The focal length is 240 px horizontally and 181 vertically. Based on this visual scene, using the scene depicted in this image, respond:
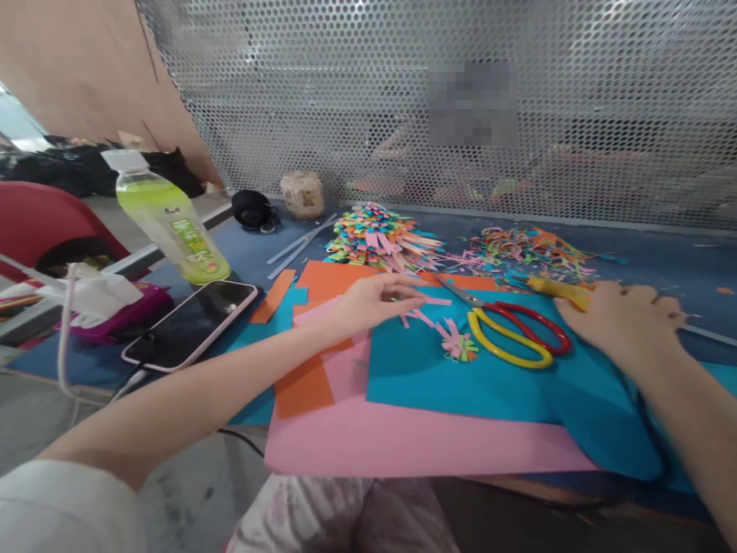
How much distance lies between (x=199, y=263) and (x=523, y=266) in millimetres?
512

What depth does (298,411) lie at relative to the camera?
8.37 inches

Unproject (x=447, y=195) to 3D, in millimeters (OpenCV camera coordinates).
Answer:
(196, -270, 621)

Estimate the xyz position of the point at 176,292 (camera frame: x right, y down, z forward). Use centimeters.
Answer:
(-28.6, 3.1, 33.8)

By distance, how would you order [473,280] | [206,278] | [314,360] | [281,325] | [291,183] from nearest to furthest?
[314,360] < [281,325] < [206,278] < [473,280] < [291,183]

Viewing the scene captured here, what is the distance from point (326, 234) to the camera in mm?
494

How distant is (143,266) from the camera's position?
0.429 metres

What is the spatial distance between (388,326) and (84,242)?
1.202 m

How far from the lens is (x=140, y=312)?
0.910 ft

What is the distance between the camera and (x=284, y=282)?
360mm

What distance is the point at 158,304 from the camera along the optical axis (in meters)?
0.298

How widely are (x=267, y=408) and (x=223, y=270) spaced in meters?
0.254

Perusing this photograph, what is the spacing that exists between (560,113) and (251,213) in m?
0.864

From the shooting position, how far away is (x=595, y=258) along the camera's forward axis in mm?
468

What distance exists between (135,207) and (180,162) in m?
2.920

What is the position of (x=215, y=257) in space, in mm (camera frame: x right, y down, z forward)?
(-217, -35, 327)

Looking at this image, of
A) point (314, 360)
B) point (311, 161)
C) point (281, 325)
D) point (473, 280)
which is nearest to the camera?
point (314, 360)

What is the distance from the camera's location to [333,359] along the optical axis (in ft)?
0.855

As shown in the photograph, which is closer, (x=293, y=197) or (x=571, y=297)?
(x=571, y=297)

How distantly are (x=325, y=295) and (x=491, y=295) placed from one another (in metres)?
0.240

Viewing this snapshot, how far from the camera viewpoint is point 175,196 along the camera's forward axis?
25.3cm

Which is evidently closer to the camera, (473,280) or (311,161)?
(473,280)

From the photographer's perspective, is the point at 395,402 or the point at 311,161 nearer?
the point at 395,402
